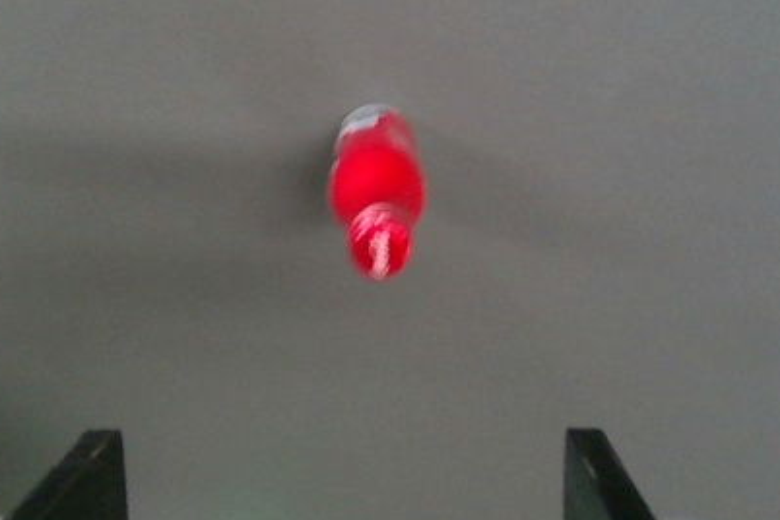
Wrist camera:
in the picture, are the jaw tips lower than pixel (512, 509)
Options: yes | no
no
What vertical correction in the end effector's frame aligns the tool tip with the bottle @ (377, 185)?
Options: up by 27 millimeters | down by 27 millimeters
up by 27 millimeters
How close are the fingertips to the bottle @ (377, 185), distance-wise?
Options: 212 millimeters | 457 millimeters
212 millimeters
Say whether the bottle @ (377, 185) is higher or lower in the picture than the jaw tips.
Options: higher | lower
higher
